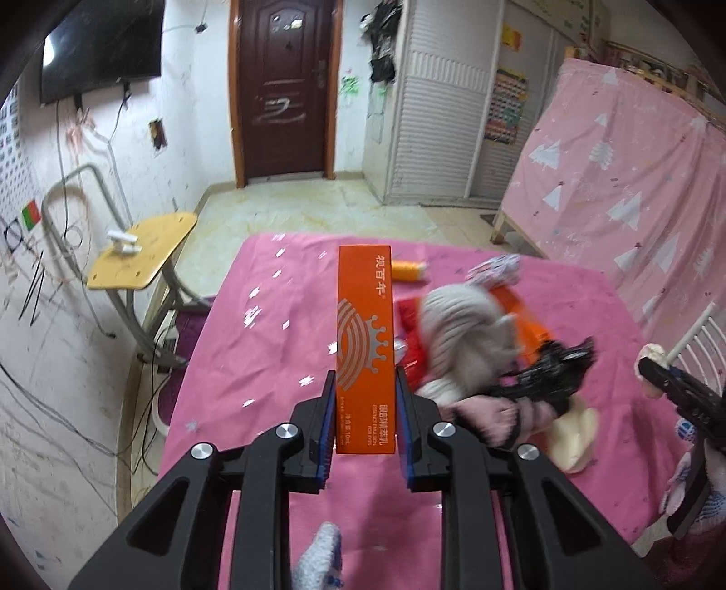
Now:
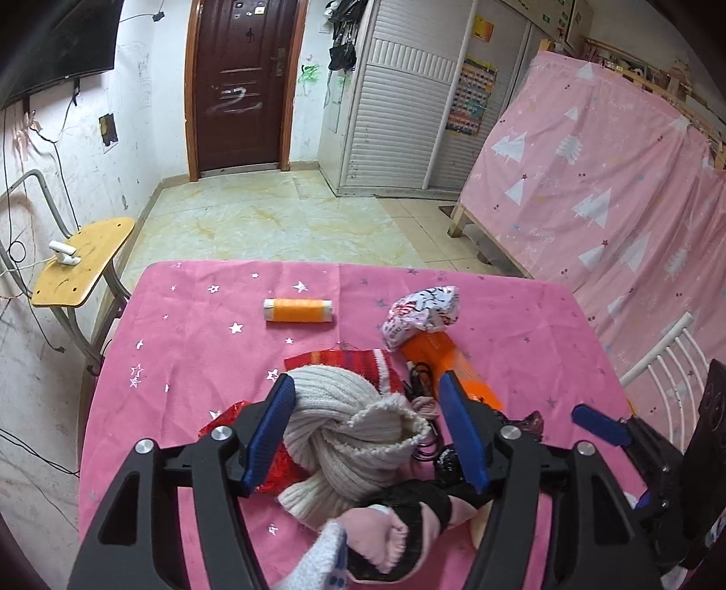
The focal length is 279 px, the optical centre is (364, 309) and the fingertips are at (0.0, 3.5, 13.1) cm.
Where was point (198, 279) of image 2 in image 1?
[303, 247]
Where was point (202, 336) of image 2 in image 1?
[317, 289]
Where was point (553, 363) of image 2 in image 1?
[595, 327]
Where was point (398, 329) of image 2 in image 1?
[479, 282]
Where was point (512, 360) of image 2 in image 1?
[563, 319]
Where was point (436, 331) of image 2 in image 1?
[506, 286]
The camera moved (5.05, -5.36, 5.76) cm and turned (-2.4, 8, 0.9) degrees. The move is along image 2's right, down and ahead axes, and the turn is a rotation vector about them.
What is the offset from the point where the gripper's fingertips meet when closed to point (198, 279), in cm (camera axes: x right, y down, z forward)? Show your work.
In image 1: (303, 247)
Lens distortion: too large to triangulate
Depth ≈ 24.1 cm
Right of the camera ≈ -16.5 cm
Down from the camera ≈ -3.0 cm
From the fingertips = (right, down, depth) - fingertips = (-16.5, -3.0, 24.1) - (0.0, 3.5, 13.1) = (-16.5, -6.5, 11.0) cm
Is that point where the fingertips would close? no
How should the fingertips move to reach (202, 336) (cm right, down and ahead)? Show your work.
In image 1: (317, 289)
Lens distortion: too large to triangulate
Depth ≈ 20.4 cm
Right of the camera ≈ -13.5 cm
Down from the camera ≈ 2.2 cm
From the fingertips = (right, down, depth) - fingertips = (-13.5, 2.2, 20.4) - (0.0, 3.5, 13.1) = (-13.5, -1.3, 7.3) cm
Is that point where the fingertips would close? no
